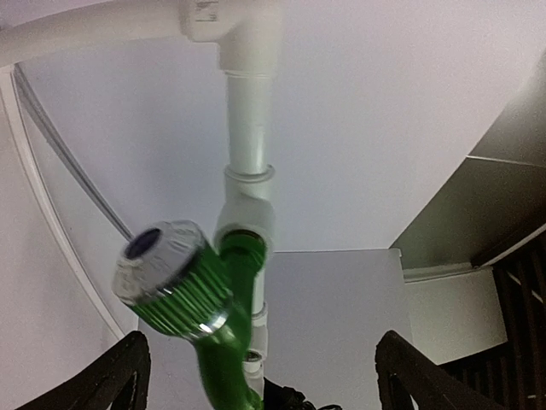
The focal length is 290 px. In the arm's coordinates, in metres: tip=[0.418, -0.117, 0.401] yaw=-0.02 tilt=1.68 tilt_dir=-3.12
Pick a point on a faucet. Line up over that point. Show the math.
Faucet: pixel (183, 290)
Spot straight below the gripper: (198, 350)
Gap right in the image: about -0.004 m
Gap up in the image: about -0.025 m (measured in the arm's xy plane; from this camera angle, the point appears above the landing spot)
Image right, in the arm's axes = (cos(yaw), sin(yaw)) = (cos(-0.02), sin(-0.02)) = (1.000, -0.020)
Image up, in the arm's axes = (-sin(yaw), cos(yaw)) = (0.020, 1.000)
Move = gap right * image right + gap up * image up = -0.004 * (1.000, -0.020) + (-0.025) * (0.020, 1.000) = (-0.005, -0.025) m
Target = tip + move = (0.418, -0.117) + (-0.005, -0.025) = (0.413, -0.142) m
Length of the move = sqrt((-0.005)^2 + (-0.025)^2) = 0.025 m
Already lined up (within 0.02 m)? 0.025 >= 0.02, so no
